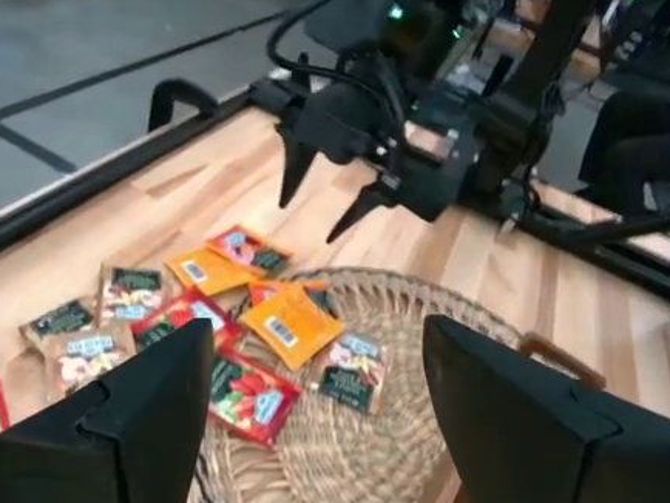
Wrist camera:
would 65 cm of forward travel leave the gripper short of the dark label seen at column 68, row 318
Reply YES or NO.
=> NO
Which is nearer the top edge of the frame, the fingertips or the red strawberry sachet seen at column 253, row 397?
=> the fingertips
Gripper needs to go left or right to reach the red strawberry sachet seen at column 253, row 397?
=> left
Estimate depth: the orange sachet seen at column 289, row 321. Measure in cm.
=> 44.1 cm
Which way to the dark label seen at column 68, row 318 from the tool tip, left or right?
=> left
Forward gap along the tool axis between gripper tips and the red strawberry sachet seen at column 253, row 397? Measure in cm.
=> 22.5 cm
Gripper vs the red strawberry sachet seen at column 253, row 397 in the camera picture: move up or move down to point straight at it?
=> down
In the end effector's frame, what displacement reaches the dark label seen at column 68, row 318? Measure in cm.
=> 17.9 cm left, 13.1 cm down, 26.4 cm forward
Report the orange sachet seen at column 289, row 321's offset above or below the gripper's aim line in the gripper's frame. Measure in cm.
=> 15.1 cm down
